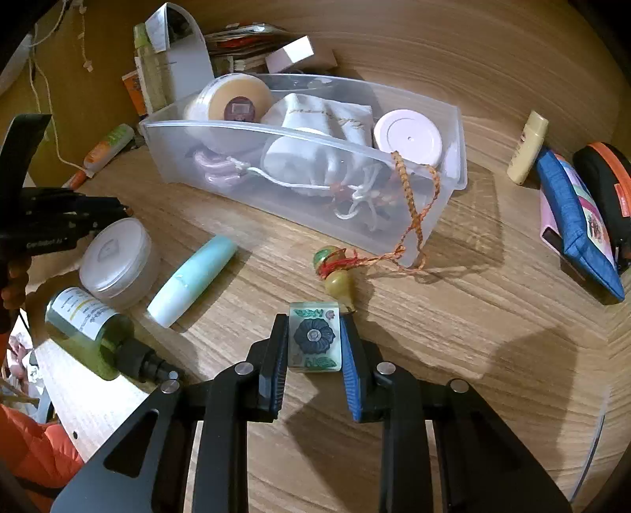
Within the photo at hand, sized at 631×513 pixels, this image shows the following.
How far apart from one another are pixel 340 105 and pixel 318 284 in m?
0.145

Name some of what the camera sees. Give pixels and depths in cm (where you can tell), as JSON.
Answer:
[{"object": "translucent plastic bin", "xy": [454, 150]}, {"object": "clear flower-patterned tile", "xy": [314, 336]}, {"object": "drawstring pouch", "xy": [316, 166], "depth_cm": 12.2}]

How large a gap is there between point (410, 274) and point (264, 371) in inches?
4.40

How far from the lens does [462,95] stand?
0.216m

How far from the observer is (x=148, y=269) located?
0.457 ft

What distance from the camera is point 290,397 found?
107mm

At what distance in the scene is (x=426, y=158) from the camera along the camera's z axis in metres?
0.166

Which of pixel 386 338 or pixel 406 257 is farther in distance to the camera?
pixel 406 257

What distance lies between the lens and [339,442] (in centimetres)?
9.2

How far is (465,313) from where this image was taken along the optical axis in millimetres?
129

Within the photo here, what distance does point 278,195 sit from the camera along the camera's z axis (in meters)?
0.160

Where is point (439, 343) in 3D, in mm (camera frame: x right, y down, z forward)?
(72, 46, 119)

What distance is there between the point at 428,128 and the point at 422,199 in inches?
4.26

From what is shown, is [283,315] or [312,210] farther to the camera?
[312,210]

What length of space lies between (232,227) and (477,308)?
183mm

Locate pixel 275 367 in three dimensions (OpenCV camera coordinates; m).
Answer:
(-0.012, 0.035, 0.076)

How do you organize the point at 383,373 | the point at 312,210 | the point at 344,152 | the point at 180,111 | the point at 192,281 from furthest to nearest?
the point at 180,111
the point at 312,210
the point at 192,281
the point at 344,152
the point at 383,373

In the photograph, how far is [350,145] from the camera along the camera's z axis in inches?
4.02
